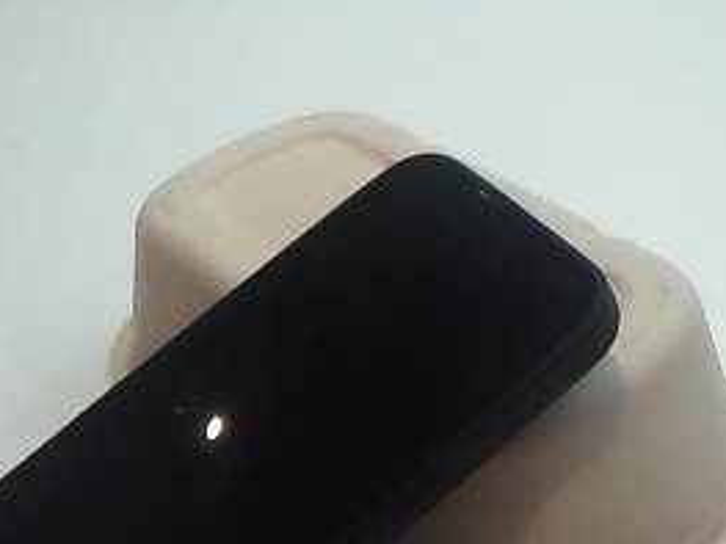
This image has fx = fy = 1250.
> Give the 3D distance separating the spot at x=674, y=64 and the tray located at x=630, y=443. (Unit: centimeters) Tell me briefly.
Just about 24.6 cm.
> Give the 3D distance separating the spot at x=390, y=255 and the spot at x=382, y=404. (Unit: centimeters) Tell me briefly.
Just about 3.7 cm.
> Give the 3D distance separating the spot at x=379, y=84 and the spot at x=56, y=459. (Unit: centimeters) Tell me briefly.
Just about 25.0 cm.
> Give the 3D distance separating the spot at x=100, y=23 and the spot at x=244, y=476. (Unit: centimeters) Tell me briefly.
Just about 36.7 cm.
